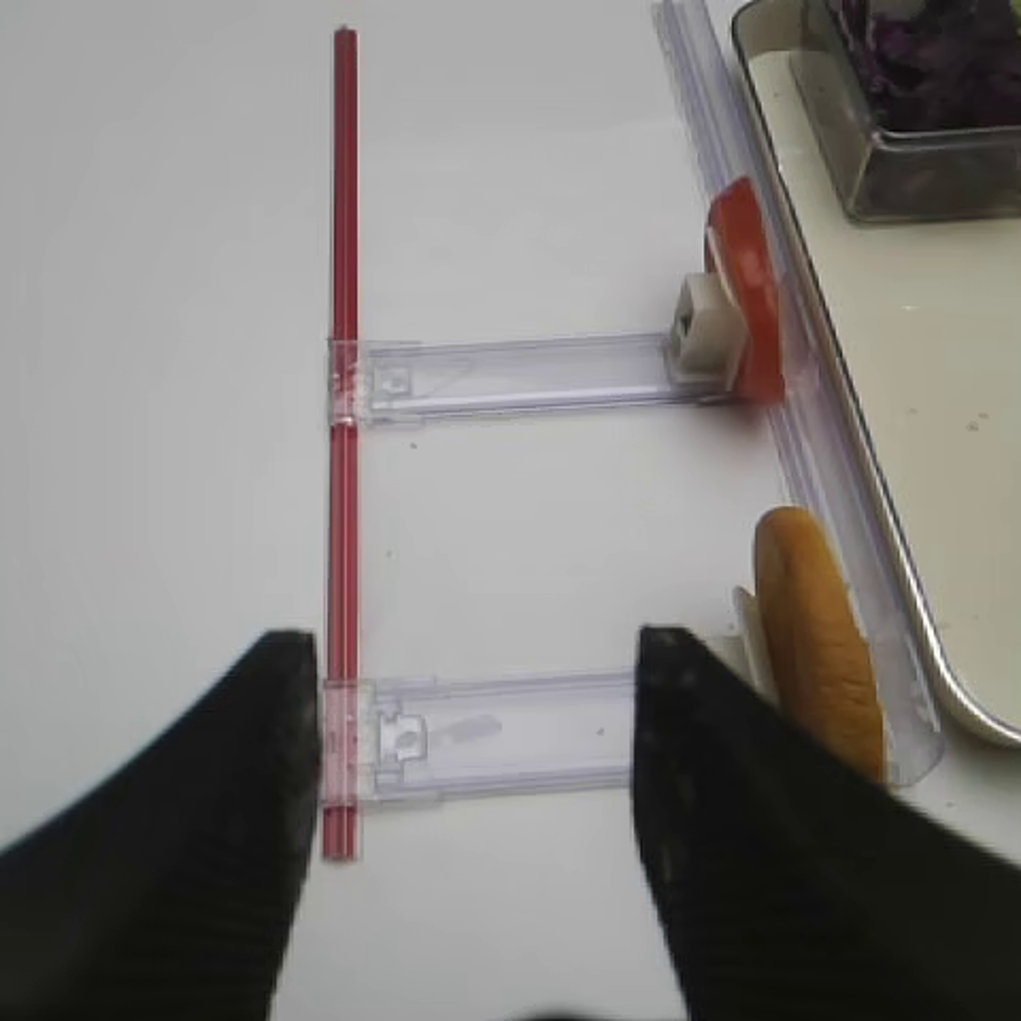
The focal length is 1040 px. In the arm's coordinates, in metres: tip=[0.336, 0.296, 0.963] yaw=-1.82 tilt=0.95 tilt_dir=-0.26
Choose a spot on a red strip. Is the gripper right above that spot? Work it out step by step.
Red strip: at (343, 611)
Spot straight below the gripper: (455, 964)
Offset right in the image ≈ -0.038 m
Offset up in the image ≈ 0.108 m
Image right, in the arm's axes = (cos(yaw), sin(yaw)) = (cos(-1.82), sin(-1.82)) = (-0.247, -0.969)
Image up, in the arm's axes = (-sin(yaw), cos(yaw)) = (0.969, -0.247)
Move = offset right · image right + offset up · image up = -0.038 · (-0.247, -0.969) + 0.108 · (0.969, -0.247) = (0.114, 0.010) m
New position = tip + move = (0.336, 0.296) + (0.114, 0.010) = (0.450, 0.306) m
Length of the move = √(0.114² + 0.010²) = 0.114 m
Lined up (within 0.02 m)? 0.114 ≥ 0.02, so no
